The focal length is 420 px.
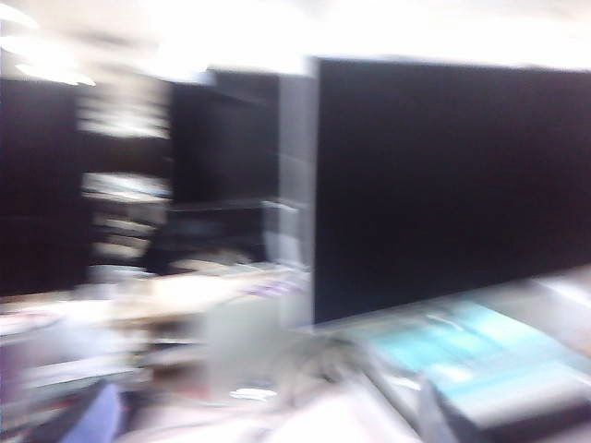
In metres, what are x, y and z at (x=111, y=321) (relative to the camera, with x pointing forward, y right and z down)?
(0.778, -0.354, 0.183)

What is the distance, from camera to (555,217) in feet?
2.003

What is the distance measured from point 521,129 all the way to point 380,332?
0.344 m

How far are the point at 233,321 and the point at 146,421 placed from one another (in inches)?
7.20

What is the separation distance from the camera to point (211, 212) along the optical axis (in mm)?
795

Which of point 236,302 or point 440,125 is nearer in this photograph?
point 440,125

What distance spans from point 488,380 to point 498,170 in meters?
0.270

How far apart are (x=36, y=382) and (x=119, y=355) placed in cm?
11.5

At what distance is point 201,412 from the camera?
24.48 inches

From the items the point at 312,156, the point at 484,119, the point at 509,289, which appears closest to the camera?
the point at 312,156

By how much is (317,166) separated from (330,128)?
4.3 cm

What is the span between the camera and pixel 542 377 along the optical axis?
0.565 m

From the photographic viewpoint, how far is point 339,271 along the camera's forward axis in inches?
19.35

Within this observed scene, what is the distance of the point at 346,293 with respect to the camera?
501mm

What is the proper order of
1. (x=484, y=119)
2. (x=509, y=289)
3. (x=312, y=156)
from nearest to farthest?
1. (x=312, y=156)
2. (x=484, y=119)
3. (x=509, y=289)

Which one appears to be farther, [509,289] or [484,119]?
[509,289]

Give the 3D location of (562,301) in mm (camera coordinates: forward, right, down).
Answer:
(716, 441, 134)

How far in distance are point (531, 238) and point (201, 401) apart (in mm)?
544

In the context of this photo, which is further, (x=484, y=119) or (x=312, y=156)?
(x=484, y=119)

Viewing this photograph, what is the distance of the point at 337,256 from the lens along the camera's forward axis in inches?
19.14

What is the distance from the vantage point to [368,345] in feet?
1.955

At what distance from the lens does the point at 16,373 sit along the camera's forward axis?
54.4 cm

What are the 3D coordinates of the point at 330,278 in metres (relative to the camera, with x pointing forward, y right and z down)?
(0.488, 0.031, 0.065)
